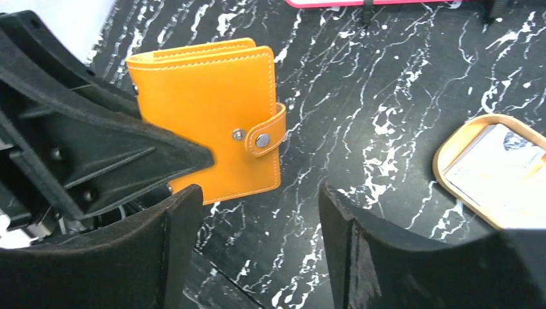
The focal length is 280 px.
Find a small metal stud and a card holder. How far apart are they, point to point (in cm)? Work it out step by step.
Small metal stud: at (262, 141), depth ≈ 17.0 cm
Card holder: at (205, 83), depth ≈ 15.0 cm
Offset across the image ≈ 4.2 cm
Depth offset = 17.0 - 15.0 = 2.0 cm
Total distance = sqrt(offset across the image^2 + depth offset^2) = sqrt(4.2^2 + 2.0^2) = 4.7 cm
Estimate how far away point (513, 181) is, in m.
0.319
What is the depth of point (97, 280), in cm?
6.0
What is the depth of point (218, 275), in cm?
45.2
